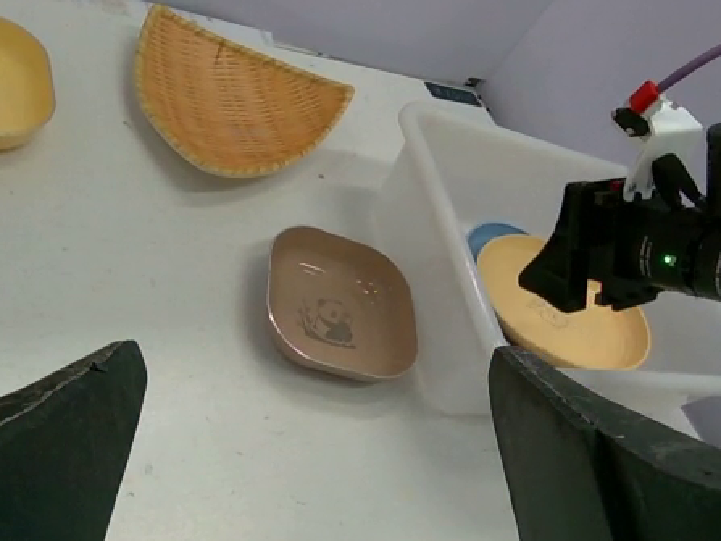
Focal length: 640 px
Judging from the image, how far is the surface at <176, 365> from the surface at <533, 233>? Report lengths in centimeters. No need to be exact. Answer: Estimated: 51 centimeters.
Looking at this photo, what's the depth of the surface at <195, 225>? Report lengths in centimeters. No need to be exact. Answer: Maybe 55 centimeters.
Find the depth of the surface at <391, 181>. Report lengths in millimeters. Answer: The depth is 638 millimeters.
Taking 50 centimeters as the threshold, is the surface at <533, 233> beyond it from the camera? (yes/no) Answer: Yes
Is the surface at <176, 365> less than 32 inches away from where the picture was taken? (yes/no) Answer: Yes
